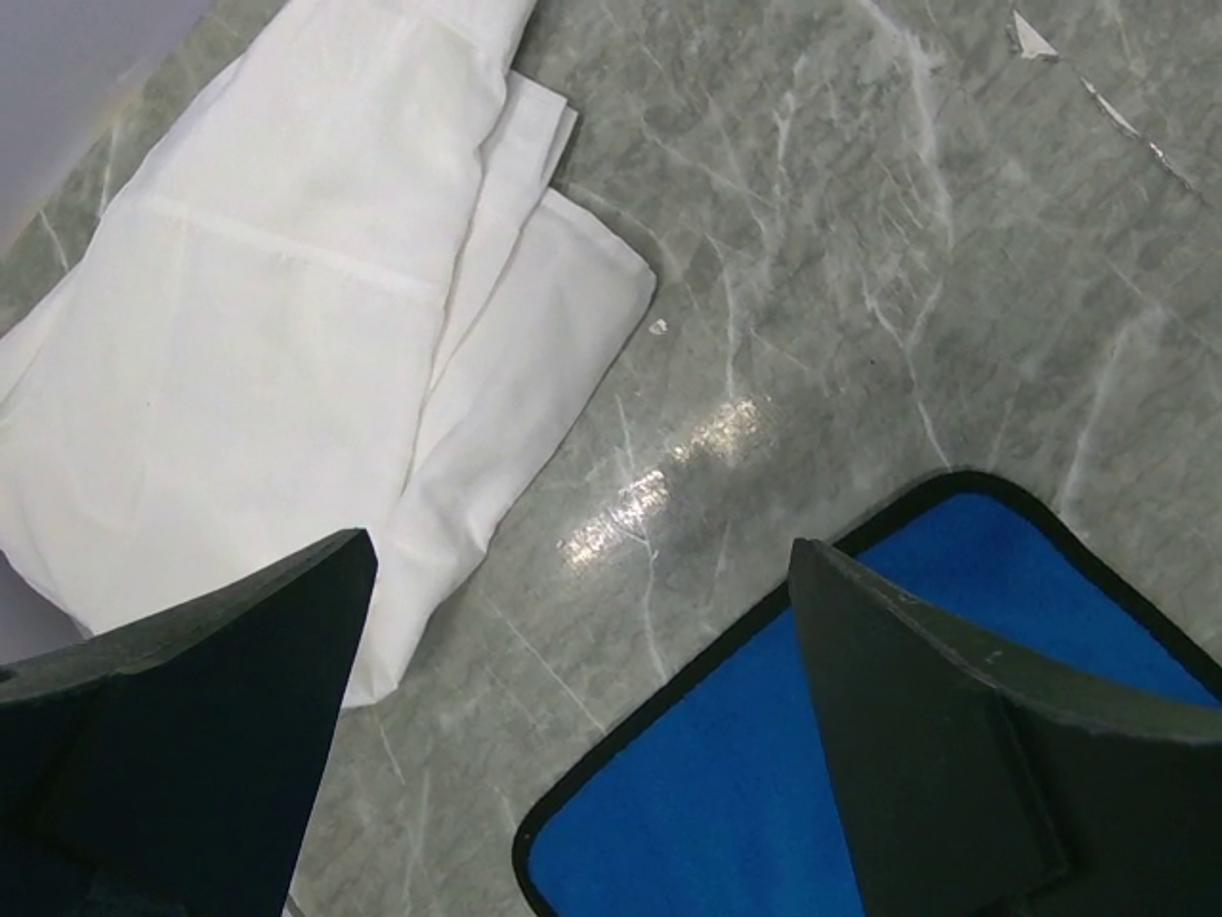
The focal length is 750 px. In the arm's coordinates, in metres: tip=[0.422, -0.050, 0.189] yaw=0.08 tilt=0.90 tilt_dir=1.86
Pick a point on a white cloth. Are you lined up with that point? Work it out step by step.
White cloth: at (218, 402)
Spot straight below the gripper: (701, 503)
Gap right in the picture ~ -0.220 m
Gap up in the picture ~ 0.042 m
Picture right, in the arm's axes = (cos(yaw), sin(yaw)) = (cos(0.08), sin(0.08)) = (0.997, 0.080)
Picture up, in the arm's axes = (-sin(yaw), cos(yaw)) = (-0.080, 0.997)
Move = gap right * picture right + gap up * picture up = -0.220 * (0.997, 0.080) + 0.042 * (-0.080, 0.997) = (-0.223, 0.024) m
Target = tip + move = (0.422, -0.050) + (-0.223, 0.024) = (0.199, -0.026) m
Length of the move = sqrt((-0.223)**2 + 0.024**2) = 0.224 m
Lined up (within 0.02 m)? 0.224 >= 0.02, so no
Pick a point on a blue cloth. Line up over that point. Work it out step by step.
Blue cloth: at (711, 820)
Spot straight below the gripper: (701, 503)
Gap right in the picture ~ 0.007 m
Gap up in the picture ~ -0.135 m
Picture right, in the arm's axes = (cos(yaw), sin(yaw)) = (cos(0.08), sin(0.08)) = (0.997, 0.080)
Picture up, in the arm's axes = (-sin(yaw), cos(yaw)) = (-0.080, 0.997)
Move = gap right * picture right + gap up * picture up = 0.007 * (0.997, 0.080) + (-0.135) * (-0.080, 0.997) = (0.018, -0.134) m
Target = tip + move = (0.422, -0.050) + (0.018, -0.134) = (0.440, -0.184) m
Length of the move = sqrt(0.018**2 + (-0.134)**2) = 0.135 m
Lined up to begin with (within 0.02 m)? 0.135 >= 0.02, so no
